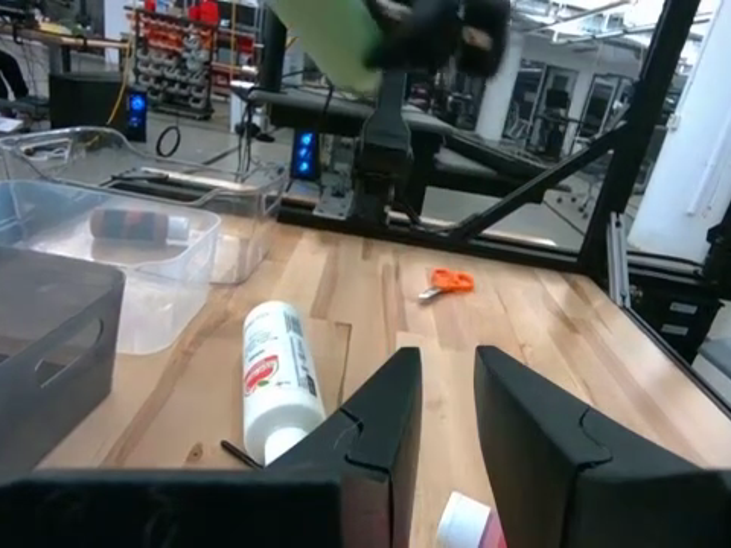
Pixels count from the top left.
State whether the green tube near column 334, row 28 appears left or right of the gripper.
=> I'd say left.
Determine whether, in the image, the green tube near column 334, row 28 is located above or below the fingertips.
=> In the image, the green tube near column 334, row 28 is above the fingertips.
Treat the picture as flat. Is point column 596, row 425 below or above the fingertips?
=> Point column 596, row 425 appears below the fingertips in the picture.
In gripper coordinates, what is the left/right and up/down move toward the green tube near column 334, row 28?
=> Shift 6.0 centimeters to the left and 10.3 centimeters up.
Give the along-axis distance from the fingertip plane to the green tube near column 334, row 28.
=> Close to 28.0 centimeters.
